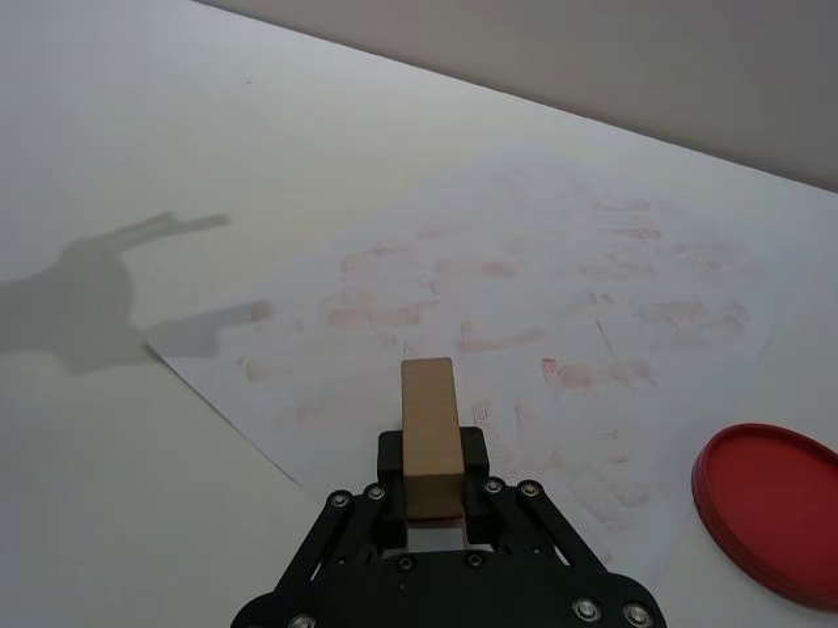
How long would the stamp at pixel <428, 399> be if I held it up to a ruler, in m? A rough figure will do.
Somewhere around 0.05 m.

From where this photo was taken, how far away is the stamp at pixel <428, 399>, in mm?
Maybe 172 mm.

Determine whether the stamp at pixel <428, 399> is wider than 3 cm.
No.

